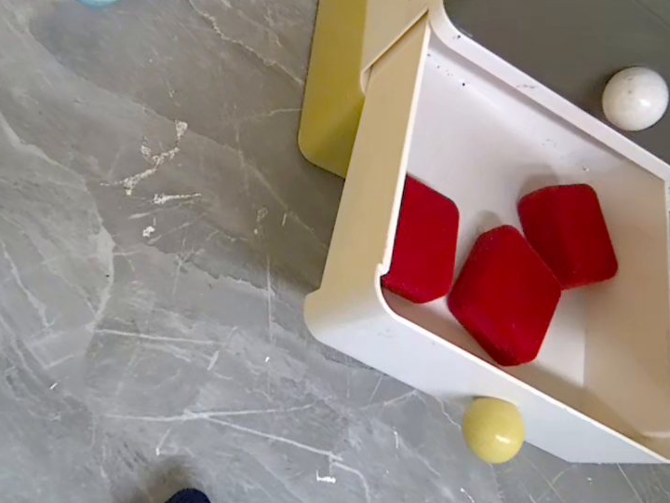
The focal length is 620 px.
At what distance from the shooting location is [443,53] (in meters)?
0.37

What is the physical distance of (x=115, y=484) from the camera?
29.6cm

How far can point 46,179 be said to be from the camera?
0.32m

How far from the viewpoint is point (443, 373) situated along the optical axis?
11.55 inches

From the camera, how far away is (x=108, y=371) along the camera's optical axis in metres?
0.31

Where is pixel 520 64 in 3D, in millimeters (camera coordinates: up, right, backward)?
(90, 93, -325)

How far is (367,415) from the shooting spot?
38.9cm

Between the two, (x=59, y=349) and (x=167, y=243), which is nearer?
(x=59, y=349)

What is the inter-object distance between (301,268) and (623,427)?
0.652 ft

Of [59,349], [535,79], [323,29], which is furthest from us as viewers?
[323,29]

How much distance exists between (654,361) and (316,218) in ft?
0.68

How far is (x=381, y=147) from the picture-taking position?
30.1cm

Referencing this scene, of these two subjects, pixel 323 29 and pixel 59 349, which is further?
pixel 323 29

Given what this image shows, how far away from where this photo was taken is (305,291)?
0.39m

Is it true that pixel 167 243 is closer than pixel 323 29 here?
Yes

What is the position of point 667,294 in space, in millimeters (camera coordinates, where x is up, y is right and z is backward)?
(-21, 186, -373)

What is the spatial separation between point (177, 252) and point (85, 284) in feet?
0.18

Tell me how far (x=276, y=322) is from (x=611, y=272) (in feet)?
0.67

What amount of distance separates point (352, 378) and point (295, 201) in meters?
0.11

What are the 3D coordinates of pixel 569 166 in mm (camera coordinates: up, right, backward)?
(54, 152, -426)

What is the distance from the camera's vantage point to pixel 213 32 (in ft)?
1.35

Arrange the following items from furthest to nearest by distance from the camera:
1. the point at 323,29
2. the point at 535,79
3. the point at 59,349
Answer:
1. the point at 323,29
2. the point at 535,79
3. the point at 59,349

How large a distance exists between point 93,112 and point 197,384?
15.5cm
